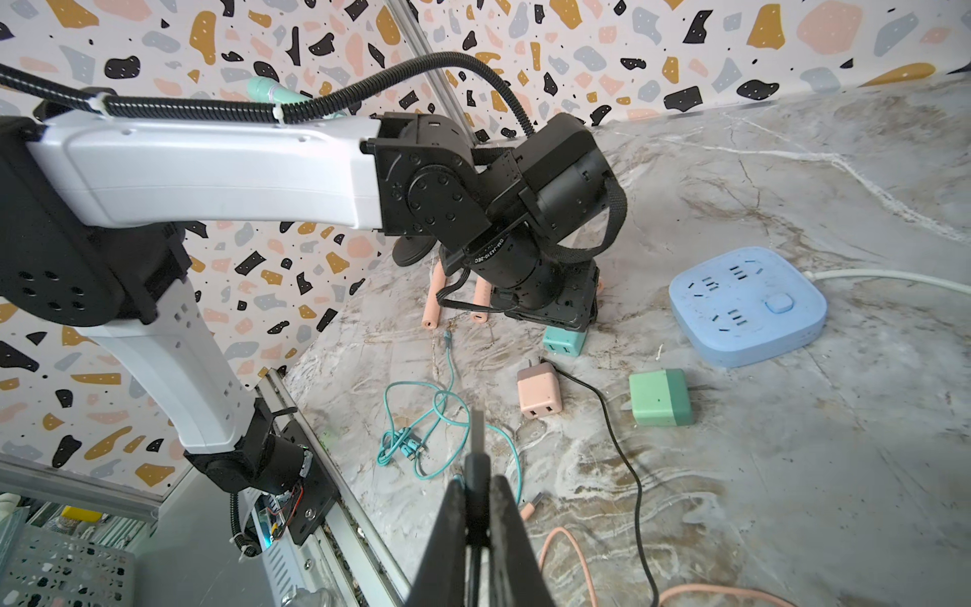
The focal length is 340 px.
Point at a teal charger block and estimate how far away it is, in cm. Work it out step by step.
Position in the image: (564, 342)
Edge pixels: (543, 339), (583, 344)
Apparent span = sqrt((583 - 543)^2 + (344 - 339)^2) = 40 px
True span ≈ 4.4 cm
Distance = focal length * true span / apparent span = 340 * 4.4 / 40 = 37.4 cm
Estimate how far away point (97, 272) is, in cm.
21.6
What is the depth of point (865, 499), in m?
0.220
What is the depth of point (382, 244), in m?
0.848
